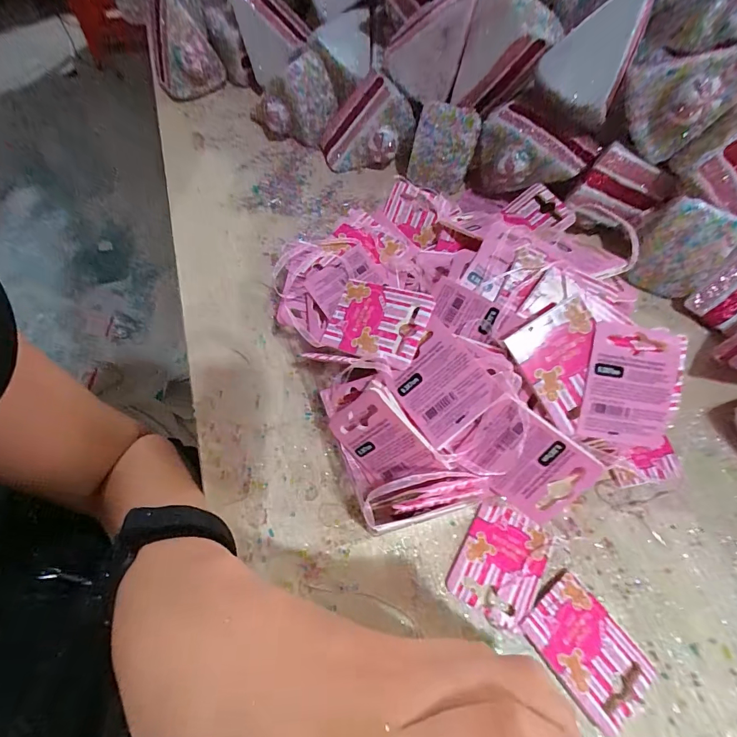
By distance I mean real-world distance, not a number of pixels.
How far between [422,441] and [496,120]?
295 millimetres

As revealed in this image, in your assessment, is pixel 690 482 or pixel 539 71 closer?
pixel 690 482

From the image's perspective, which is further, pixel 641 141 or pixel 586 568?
pixel 641 141

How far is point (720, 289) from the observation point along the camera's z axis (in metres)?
0.291

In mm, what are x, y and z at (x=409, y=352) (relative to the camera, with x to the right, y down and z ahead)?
(22, -9, 205)

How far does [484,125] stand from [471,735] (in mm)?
388

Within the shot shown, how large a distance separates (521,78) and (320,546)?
40.3cm

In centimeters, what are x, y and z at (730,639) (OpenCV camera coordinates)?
(19.7, 14.8, 20.9)

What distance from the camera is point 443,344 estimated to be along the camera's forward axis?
0.668ft

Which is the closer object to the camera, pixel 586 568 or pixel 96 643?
pixel 586 568

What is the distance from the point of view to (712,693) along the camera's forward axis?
0.198m

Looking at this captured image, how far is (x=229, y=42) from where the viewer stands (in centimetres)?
45.7

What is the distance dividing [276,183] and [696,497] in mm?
422

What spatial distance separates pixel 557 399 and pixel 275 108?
408 millimetres

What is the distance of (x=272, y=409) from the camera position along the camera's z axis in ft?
0.877

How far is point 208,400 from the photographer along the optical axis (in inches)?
10.62

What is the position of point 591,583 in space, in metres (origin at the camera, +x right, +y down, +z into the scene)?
(0.127, 0.123, 0.219)

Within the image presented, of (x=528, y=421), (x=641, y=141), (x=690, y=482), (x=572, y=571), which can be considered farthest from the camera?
(x=641, y=141)

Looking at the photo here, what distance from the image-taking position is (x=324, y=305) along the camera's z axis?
0.787 feet

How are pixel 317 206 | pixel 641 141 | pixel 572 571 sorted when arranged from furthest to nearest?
pixel 317 206 → pixel 641 141 → pixel 572 571

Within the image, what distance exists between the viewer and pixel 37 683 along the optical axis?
0.248 m

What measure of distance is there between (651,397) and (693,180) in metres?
0.199

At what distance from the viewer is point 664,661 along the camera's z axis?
0.670 feet
